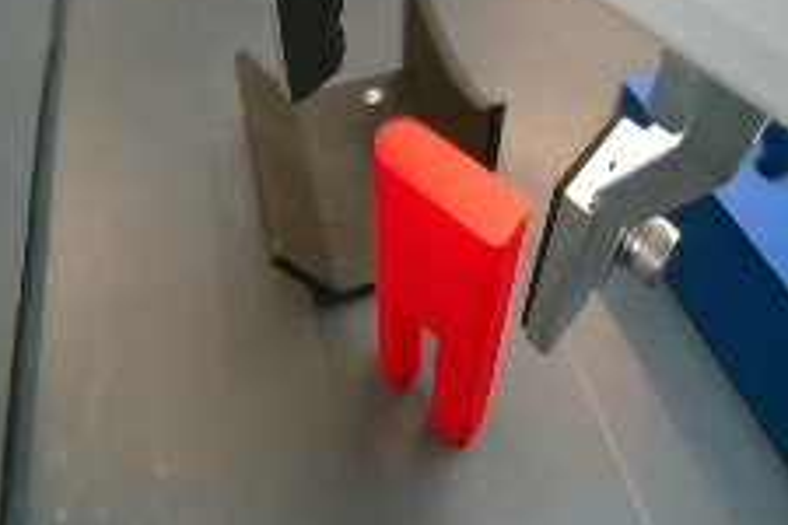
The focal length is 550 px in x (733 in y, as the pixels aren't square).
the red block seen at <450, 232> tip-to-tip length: 0.103 m
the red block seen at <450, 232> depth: 0.166 m
